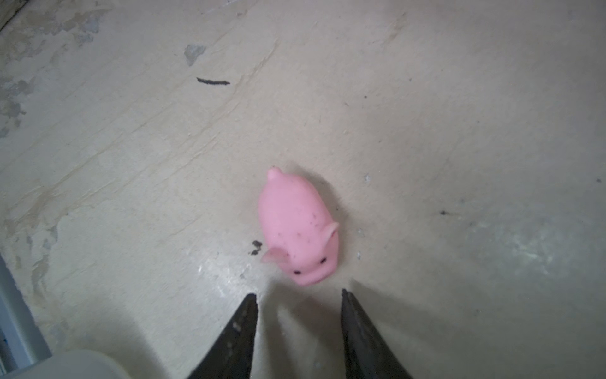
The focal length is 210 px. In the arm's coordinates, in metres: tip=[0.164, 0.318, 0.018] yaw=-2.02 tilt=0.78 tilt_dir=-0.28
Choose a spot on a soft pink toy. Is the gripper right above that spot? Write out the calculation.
Soft pink toy: at (300, 226)
Where the gripper would land: (300, 304)
Offset right in the picture ≈ 0.004 m
Offset up in the picture ≈ 0.032 m
Picture right, in the arm's axes = (cos(yaw), sin(yaw)) = (cos(-2.02), sin(-2.02)) = (-0.434, -0.901)
Picture up, in the arm's axes = (-sin(yaw), cos(yaw)) = (0.901, -0.434)
Move = offset right · picture right + offset up · picture up = 0.004 · (-0.434, -0.901) + 0.032 · (0.901, -0.434) = (0.027, -0.017) m
Target = tip + move = (0.164, 0.318) + (0.027, -0.017) = (0.191, 0.301) m
Length of the move = √(0.027² + (-0.017)²) = 0.032 m
Lined up (within 0.02 m)? 0.032 ≥ 0.02, so no
